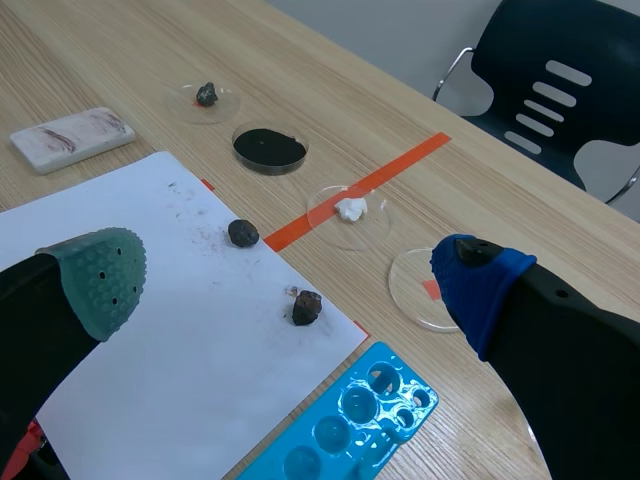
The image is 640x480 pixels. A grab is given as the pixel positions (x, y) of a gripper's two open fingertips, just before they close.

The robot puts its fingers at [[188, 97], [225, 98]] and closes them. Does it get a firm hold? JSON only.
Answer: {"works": true}

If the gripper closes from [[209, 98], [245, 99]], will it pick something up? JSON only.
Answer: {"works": false, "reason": "finger_hits_object"}

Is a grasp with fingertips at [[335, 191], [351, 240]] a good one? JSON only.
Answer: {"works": true}

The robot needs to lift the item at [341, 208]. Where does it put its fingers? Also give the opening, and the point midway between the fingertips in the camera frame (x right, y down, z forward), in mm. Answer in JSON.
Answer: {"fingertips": [[327, 199], [373, 225]], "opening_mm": 57, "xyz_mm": [25, -27, 413]}

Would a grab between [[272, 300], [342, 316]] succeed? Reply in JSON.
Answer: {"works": true}

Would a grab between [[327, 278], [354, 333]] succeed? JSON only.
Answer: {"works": false, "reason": "misses"}

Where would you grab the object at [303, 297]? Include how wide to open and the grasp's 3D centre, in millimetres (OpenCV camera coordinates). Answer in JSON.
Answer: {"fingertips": [[280, 308], [332, 315]], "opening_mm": 44, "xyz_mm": [-16, 62, 328]}

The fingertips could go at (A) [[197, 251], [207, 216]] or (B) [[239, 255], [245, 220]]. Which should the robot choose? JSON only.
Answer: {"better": "B", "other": "misses"}

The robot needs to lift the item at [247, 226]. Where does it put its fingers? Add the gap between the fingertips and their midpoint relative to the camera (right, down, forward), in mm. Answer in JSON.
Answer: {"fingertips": [[238, 265], [244, 212]], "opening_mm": 64, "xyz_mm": [-79, -1, 367]}

